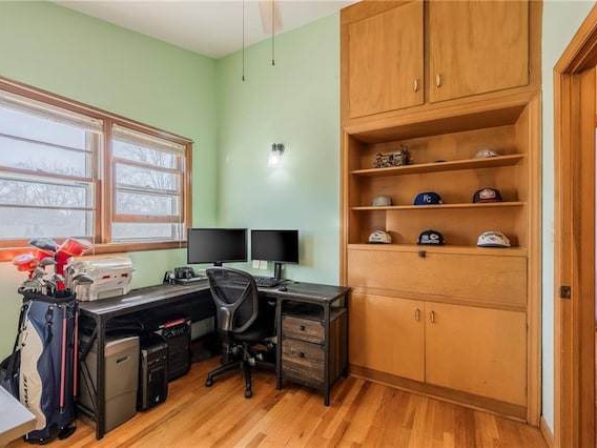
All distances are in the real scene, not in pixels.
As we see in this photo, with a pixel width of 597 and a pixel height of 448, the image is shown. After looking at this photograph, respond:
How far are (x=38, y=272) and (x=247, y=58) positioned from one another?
2.78 meters

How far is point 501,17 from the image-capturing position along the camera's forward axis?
83.8 inches

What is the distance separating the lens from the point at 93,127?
2.38 meters

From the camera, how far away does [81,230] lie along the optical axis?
2.35 meters

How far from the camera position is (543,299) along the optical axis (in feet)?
6.51

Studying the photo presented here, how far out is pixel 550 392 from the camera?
1.86 meters

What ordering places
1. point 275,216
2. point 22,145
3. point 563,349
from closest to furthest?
point 563,349 → point 22,145 → point 275,216

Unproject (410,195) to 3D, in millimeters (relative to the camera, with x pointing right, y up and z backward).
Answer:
(994, 258, -2719)

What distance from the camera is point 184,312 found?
2885 millimetres

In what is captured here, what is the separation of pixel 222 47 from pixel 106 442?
3543 millimetres

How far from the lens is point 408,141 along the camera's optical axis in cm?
276

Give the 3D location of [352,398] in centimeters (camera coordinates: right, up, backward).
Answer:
(41, -133, -231)

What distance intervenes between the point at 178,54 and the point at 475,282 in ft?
11.2

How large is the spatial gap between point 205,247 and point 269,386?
4.43 feet

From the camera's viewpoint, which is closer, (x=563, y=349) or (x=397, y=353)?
(x=563, y=349)

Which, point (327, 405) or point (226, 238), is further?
point (226, 238)

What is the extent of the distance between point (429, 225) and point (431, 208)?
16 centimetres

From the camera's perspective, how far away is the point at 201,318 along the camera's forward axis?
9.91 feet

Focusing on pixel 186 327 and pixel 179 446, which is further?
pixel 186 327

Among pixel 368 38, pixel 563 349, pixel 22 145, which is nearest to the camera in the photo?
pixel 563 349

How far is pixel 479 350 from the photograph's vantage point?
2194 millimetres

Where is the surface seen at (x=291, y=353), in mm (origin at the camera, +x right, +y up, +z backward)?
(-59, -1035, -2375)

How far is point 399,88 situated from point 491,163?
0.91m
